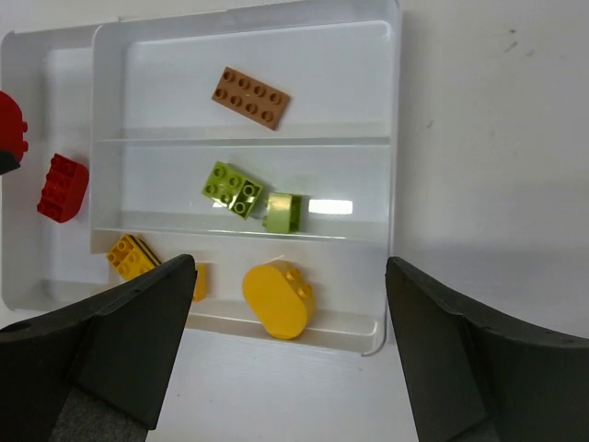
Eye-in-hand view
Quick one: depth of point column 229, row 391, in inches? Estimated at 13.2 inches.
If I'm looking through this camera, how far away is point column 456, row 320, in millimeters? Somewhere near 82 millimeters.
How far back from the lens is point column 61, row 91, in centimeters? 37.3 centimeters.
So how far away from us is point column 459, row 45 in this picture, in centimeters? About 27.9 centimeters from the camera.
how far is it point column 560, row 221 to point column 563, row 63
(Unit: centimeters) I get 11.5 centimeters.
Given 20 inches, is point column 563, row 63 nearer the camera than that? yep
